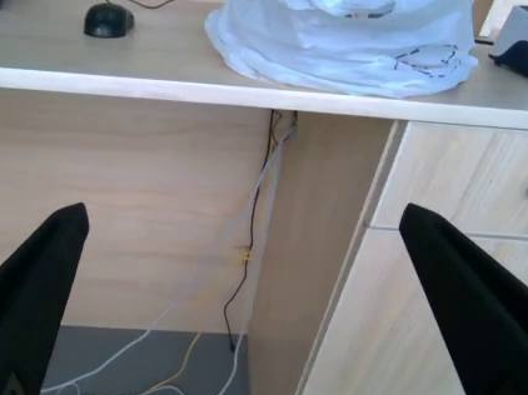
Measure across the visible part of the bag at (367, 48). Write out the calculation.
Physical size ≈ 24.0 cm
Endpoints: (215, 48), (472, 48)
Size in pixels = 472 - 215 = 257 px
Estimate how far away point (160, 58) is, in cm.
42.2
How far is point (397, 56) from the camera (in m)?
0.353
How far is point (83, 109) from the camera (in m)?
0.839
